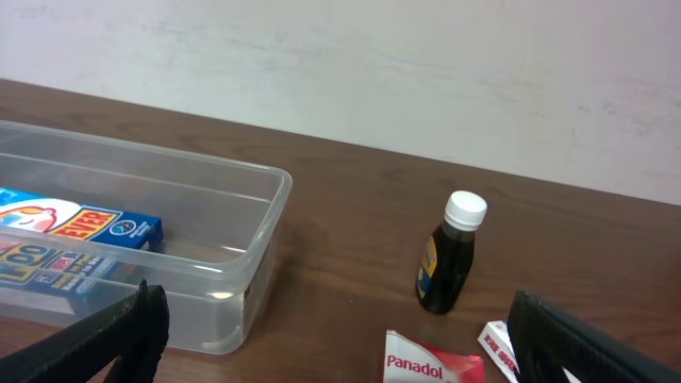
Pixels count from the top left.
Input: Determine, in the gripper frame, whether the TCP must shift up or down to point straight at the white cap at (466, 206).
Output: In the end effector's frame, the vertical direction toward the white cap at (466, 206) is down.
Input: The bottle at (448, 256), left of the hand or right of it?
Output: I'm going with right.
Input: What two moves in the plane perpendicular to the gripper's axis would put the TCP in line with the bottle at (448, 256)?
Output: To line the gripper up with the bottle at (448, 256) in its own frame, it should move 9.1 cm to the right and 9.9 cm down.
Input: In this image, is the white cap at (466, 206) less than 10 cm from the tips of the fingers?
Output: nope
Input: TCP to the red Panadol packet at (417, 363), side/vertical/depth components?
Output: Travel 5.5 cm to the right, 13.5 cm down and 9.4 cm forward.
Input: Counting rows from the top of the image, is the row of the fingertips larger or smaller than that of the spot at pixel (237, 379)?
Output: The row number is smaller for the fingertips.
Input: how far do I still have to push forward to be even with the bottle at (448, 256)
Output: 16.7 cm ahead.
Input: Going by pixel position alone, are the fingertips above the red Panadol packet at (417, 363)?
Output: Yep.
